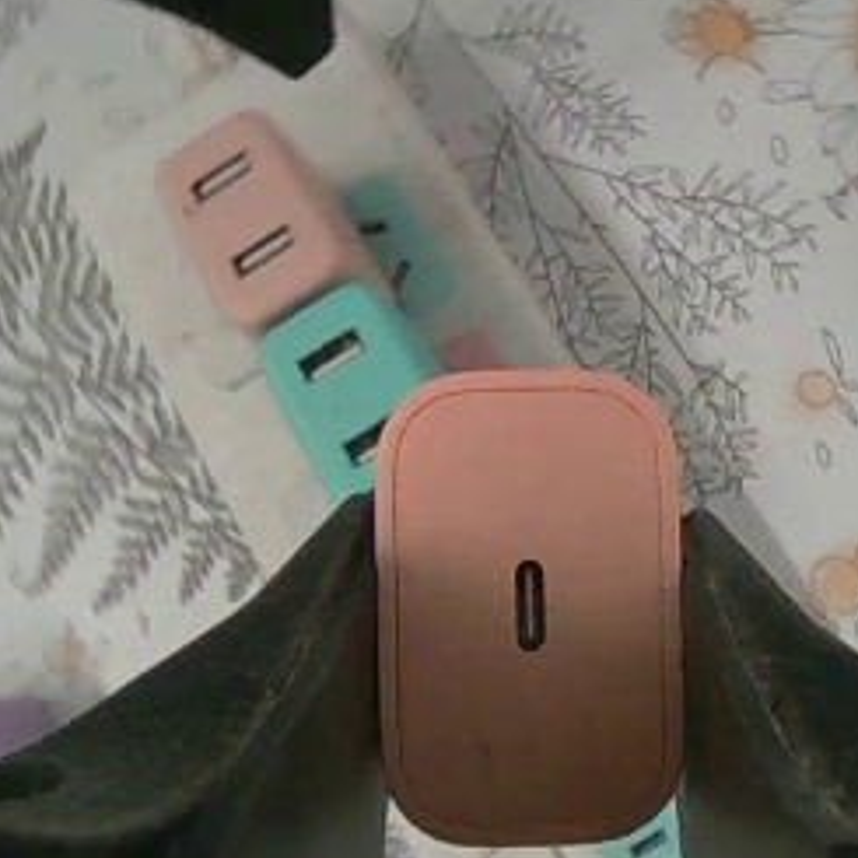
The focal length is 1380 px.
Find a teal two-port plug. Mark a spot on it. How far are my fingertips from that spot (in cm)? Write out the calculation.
Where the fingertips would meet: pixel (537, 536), depth ≈ 14.9 cm
Teal two-port plug: pixel (341, 362), depth ≈ 24.7 cm
Forward = object depth − fingertip depth = 24.7 − 14.9 = 9.8 cm
Right of the fingertips ≈ -3.6 cm
Down from the fingertips ≈ -1.8 cm
Total distance = √(forward² + right² + down²) = √(9.8² + (-3.6)² + (-1.8)²) = 10.6 cm
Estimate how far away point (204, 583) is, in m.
0.320
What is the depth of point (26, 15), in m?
0.363
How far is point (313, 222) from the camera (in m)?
0.253
